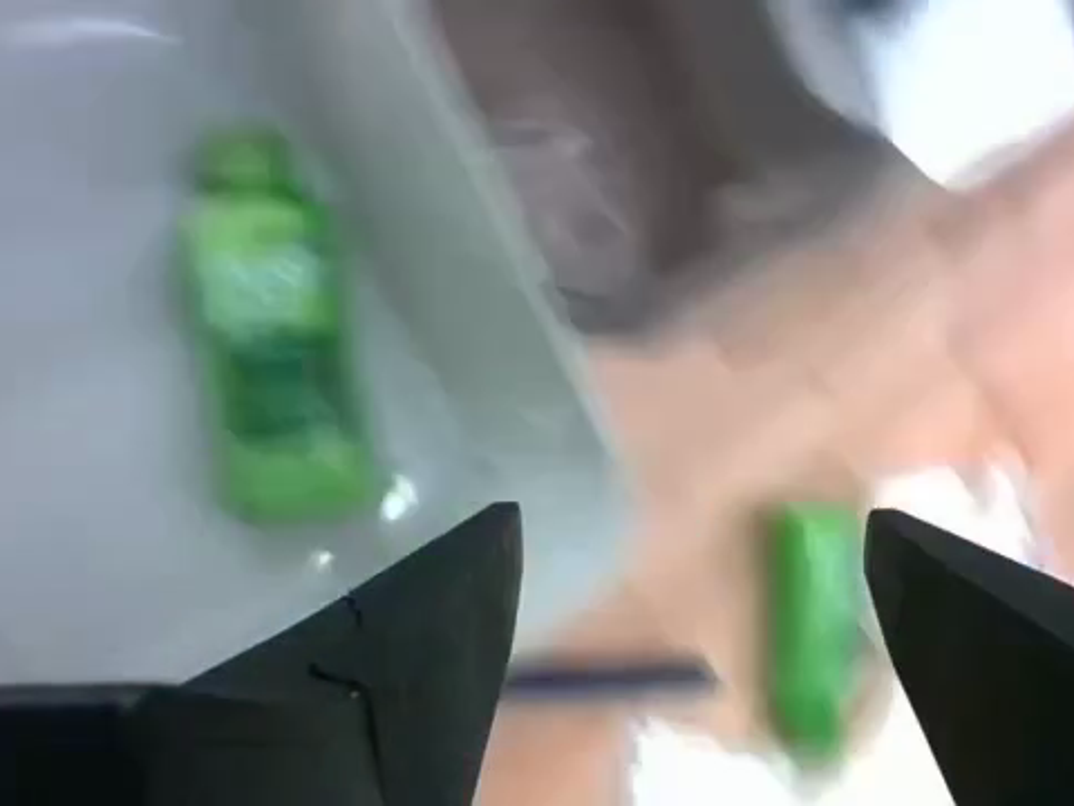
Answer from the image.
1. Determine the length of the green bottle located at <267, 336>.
It comes to about 11.0 cm.
